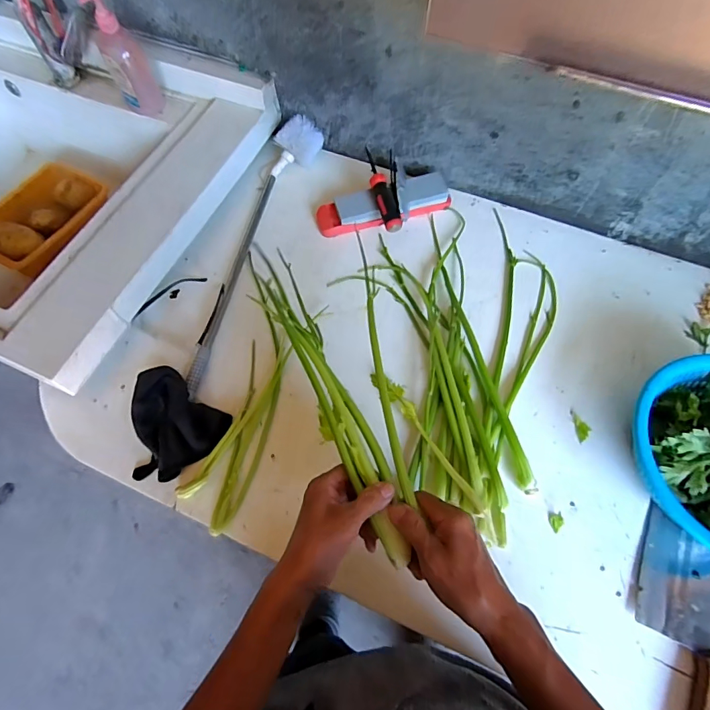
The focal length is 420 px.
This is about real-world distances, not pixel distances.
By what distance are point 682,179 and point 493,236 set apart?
0.893 ft

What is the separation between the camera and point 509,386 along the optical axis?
0.63 meters

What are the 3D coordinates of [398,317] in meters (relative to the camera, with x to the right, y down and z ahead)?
(0.071, -0.060, 0.682)

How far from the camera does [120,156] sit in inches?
46.02

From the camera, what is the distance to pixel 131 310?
0.65m

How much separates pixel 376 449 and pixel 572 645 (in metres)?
0.34

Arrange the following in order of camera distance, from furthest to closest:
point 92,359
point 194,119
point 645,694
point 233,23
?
1. point 194,119
2. point 233,23
3. point 92,359
4. point 645,694

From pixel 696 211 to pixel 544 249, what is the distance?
0.716 feet

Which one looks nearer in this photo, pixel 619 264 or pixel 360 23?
pixel 360 23

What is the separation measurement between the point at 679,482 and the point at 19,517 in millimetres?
1714

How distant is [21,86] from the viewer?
985mm

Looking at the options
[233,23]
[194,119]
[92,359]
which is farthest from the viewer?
[194,119]

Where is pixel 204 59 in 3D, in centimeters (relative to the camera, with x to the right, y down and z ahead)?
(-28.1, -55.2, 78.5)

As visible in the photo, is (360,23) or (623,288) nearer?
(360,23)

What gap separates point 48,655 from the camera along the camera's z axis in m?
1.19

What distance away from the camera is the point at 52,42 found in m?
0.77

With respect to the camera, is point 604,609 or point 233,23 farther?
point 233,23

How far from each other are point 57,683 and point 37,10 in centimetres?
160.1

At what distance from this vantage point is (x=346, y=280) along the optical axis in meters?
0.71

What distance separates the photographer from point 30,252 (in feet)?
2.68

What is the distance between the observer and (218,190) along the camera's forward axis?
74.1 centimetres

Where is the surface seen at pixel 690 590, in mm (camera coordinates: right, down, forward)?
(412, 290, 516)

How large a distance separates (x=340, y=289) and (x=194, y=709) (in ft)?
1.80
